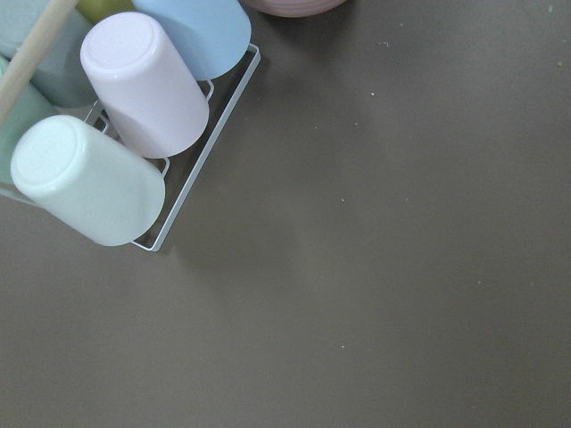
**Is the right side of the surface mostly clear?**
Yes, it is mostly bare apart from a few small specks.

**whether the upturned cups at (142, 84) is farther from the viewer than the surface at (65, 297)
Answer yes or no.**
No

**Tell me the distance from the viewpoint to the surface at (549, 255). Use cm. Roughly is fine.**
37 cm

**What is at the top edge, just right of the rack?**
It is a rounded pink object, only partly in view.

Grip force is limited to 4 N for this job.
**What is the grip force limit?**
4 N

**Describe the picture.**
Pastel cups sit upside down on a light wire rack at the upper left of a dark grey-brown surface, with part of a pink object at the top edge.

